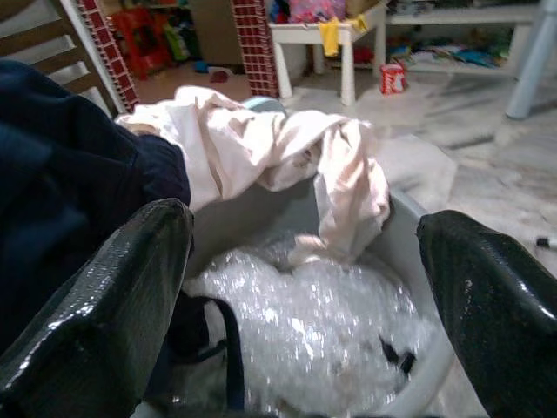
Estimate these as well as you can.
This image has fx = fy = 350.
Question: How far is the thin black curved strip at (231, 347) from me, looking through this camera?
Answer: approximately 24.7 cm

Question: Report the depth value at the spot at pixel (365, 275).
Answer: approximately 37.3 cm

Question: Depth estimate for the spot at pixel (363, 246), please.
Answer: approximately 40.9 cm

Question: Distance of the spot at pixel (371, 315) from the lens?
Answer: approximately 30.7 cm

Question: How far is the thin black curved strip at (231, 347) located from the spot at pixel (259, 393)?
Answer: approximately 3.6 cm

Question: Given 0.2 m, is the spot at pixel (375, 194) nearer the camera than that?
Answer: no

